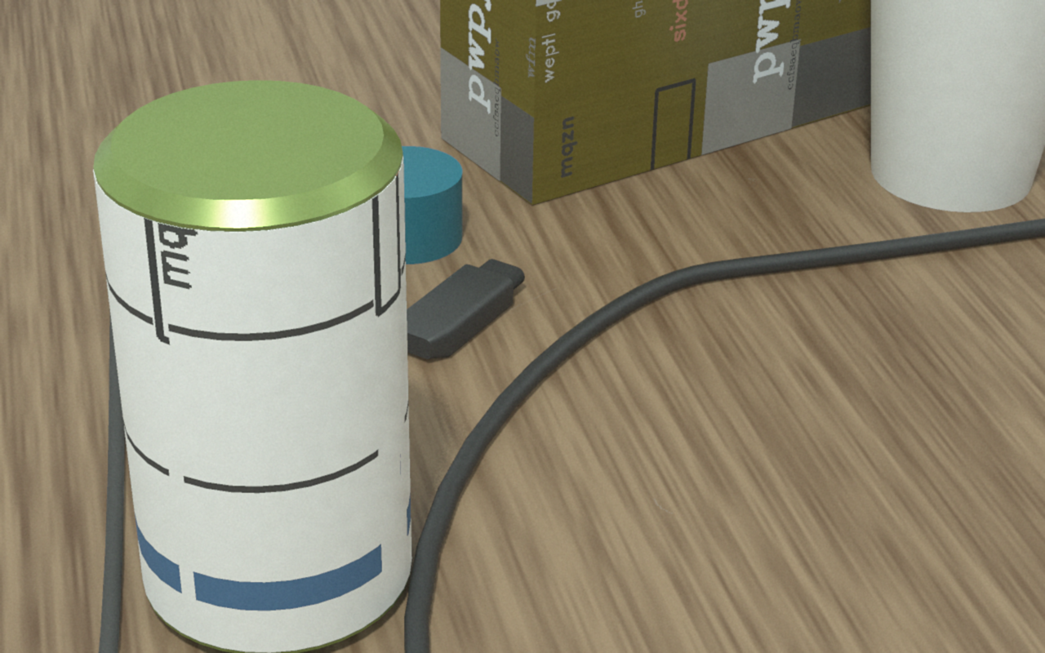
Question: Given the point at [253, 103] and the plug at [460, 308], return the one farther from the camera.
Answer: plug at [460, 308]

Question: how far is the plug at [460, 308] from the can at [261, 359] in real life
[millimetres]
Answer: 168

Question: Please tell me the depth of the can at [261, 359] as seen from the camera. [millimetres]
Answer: 388

